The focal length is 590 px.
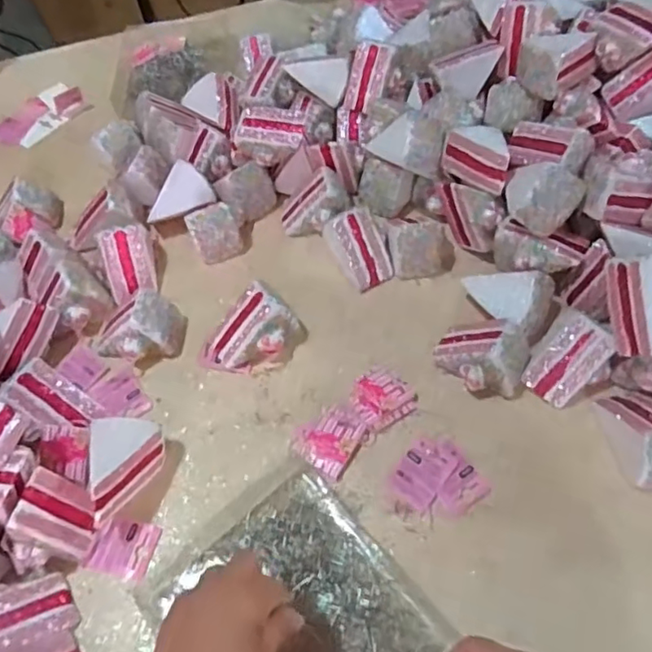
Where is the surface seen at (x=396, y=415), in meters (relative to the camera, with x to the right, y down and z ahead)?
(0.071, 0.088, 0.602)

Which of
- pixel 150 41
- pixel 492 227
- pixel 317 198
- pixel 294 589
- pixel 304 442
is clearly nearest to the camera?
pixel 294 589

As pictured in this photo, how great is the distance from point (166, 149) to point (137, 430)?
41.3 centimetres

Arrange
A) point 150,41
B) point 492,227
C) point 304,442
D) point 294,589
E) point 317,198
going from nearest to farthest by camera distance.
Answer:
point 294,589 < point 304,442 < point 492,227 < point 317,198 < point 150,41

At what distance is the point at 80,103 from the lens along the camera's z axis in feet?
3.08

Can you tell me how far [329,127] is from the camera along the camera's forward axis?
2.683 feet

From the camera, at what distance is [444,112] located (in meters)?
0.70

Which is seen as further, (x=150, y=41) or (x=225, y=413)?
(x=150, y=41)

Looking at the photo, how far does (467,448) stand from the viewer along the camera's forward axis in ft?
1.95

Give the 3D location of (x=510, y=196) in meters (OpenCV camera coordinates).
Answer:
(0.201, -0.141, 0.628)

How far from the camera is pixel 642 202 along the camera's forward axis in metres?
0.61

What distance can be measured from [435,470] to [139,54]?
85.2 cm

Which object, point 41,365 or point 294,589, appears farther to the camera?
point 41,365

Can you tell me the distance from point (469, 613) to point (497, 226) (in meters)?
0.38

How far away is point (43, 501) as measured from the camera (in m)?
0.53

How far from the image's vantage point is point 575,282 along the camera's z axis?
0.63 metres

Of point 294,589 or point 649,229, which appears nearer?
point 294,589

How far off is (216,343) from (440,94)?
41.7 centimetres

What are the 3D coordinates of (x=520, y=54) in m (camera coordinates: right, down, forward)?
(0.236, -0.329, 0.687)

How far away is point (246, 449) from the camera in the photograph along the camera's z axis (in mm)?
601

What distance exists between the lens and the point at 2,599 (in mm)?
518

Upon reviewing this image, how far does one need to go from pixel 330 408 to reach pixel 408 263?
193 mm

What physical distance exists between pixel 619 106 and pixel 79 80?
893mm
